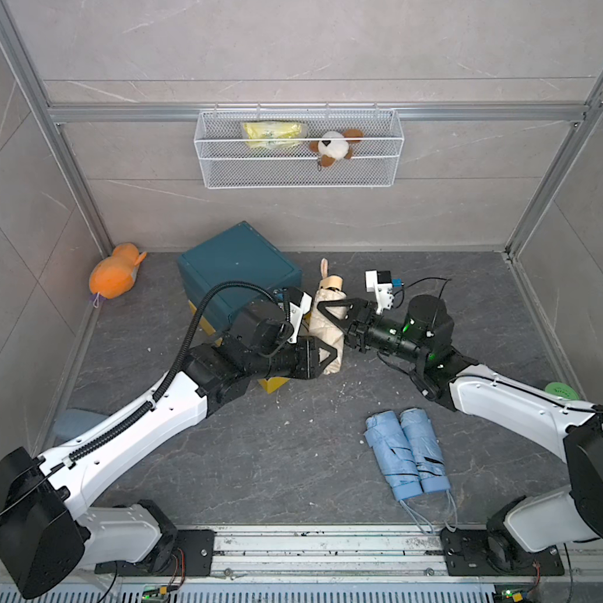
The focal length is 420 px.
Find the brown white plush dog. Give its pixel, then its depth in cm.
(331, 147), 87.0 cm
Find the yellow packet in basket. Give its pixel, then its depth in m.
(271, 136), 0.853 m
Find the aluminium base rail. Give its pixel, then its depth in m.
(387, 570), 0.746 m
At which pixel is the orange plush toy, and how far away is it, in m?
(112, 278), 1.076 m
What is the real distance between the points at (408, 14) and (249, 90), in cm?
34.3
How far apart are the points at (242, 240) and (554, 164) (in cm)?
79.0
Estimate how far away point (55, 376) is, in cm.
101.6
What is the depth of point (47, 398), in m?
1.002
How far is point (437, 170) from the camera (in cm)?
106.0
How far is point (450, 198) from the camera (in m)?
1.136
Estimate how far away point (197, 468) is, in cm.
85.0
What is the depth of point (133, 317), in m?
1.089
